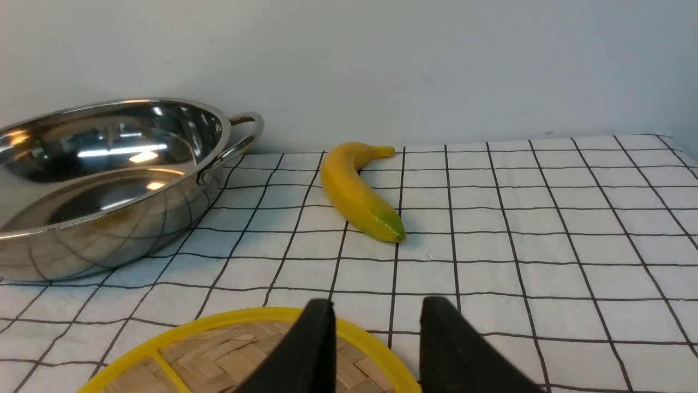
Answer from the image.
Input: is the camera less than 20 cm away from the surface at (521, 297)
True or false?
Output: false
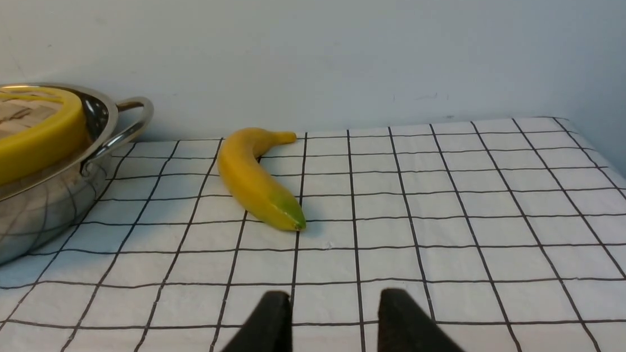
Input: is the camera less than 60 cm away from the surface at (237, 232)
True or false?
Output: true
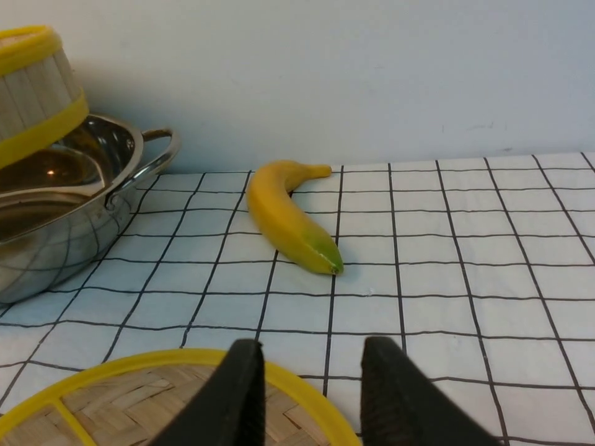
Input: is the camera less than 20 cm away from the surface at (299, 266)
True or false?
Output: false
